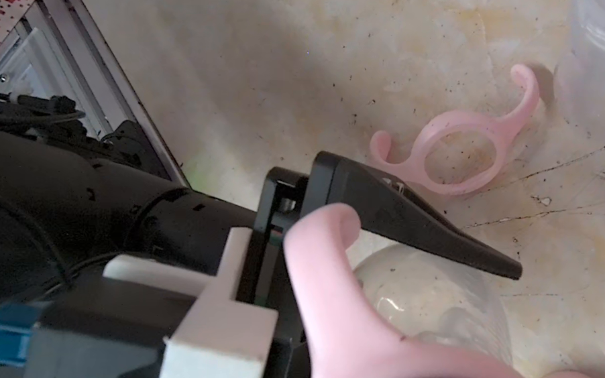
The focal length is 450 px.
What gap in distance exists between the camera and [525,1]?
343mm

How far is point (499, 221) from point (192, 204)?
22.0 cm

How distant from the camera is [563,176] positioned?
30.2cm

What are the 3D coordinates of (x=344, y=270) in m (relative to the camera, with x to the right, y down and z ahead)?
(0.012, 0.020, 0.118)

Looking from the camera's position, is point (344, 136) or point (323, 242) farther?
point (344, 136)

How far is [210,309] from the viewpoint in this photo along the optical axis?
120 mm

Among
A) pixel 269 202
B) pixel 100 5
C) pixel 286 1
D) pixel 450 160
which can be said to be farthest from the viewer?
pixel 100 5

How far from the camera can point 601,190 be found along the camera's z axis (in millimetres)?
285

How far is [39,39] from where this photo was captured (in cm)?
63.1

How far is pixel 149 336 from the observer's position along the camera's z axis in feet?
0.354

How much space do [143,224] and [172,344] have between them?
0.112 meters

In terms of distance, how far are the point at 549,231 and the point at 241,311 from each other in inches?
10.45

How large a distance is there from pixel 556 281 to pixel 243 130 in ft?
1.031

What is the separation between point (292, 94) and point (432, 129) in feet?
0.585

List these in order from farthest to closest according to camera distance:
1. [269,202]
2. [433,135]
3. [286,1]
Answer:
[286,1]
[433,135]
[269,202]

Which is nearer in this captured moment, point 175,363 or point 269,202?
point 175,363

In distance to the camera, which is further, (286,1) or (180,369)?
(286,1)

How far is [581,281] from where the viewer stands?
28.1cm

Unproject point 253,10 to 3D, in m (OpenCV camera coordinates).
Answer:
(-0.038, -0.158, 0.489)

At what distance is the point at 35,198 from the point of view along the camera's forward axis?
6.77 inches

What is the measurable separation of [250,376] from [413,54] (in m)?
0.336

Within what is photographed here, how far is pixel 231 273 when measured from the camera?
138 millimetres

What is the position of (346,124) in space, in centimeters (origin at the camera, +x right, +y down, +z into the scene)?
(4.2, -5.2, 41.0)
